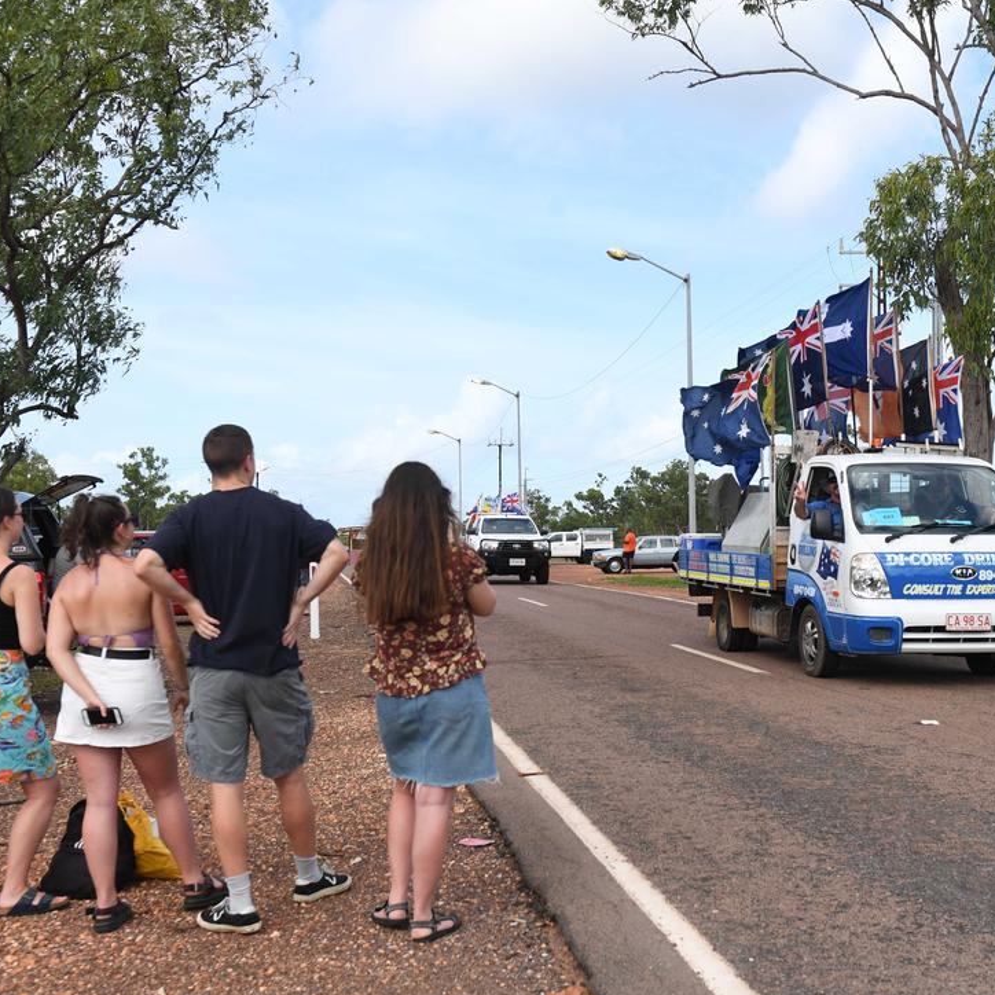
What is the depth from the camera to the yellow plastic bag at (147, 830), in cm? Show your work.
Opposite edges: (120, 791), (163, 880)
Real size across the view ≈ 42.6 cm
Size in pixels = √((163 - 120)² + (880 - 791)²) = 99 px
Focal length ≈ 1260 px
Depth = focal length · real size / size in pixels = 1260 · 42.6 / 99 = 542.2 cm
